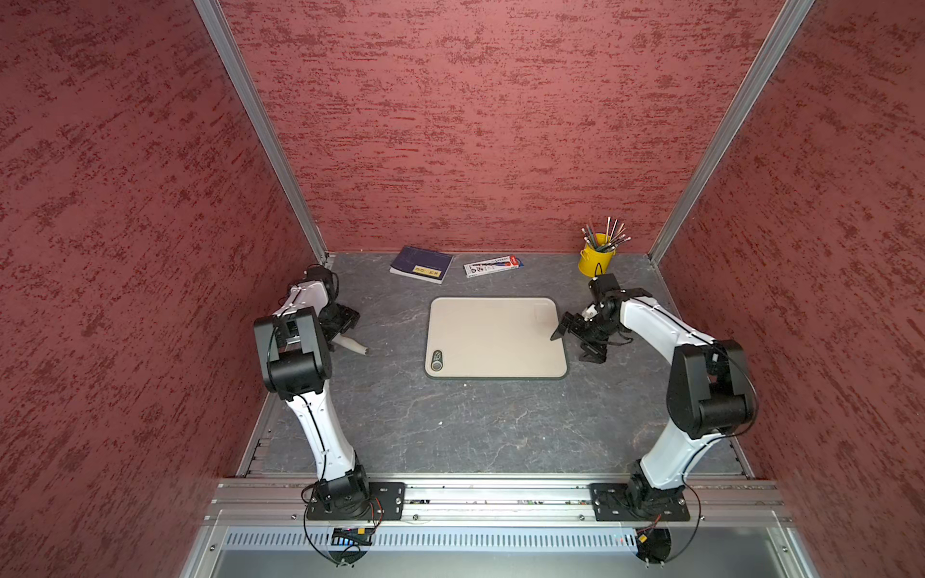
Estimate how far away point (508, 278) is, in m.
1.170
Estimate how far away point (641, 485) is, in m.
0.667
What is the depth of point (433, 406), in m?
0.893
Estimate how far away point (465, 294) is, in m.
1.128
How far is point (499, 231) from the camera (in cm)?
120.3
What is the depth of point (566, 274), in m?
1.186
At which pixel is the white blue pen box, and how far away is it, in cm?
(501, 263), 119.2 cm
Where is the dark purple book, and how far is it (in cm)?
(424, 265), 118.5 cm
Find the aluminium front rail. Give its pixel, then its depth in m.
(462, 500), 0.770 m
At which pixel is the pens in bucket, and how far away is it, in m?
(615, 234), 1.105 m
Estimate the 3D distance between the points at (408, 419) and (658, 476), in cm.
55.3
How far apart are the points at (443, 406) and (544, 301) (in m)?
0.449
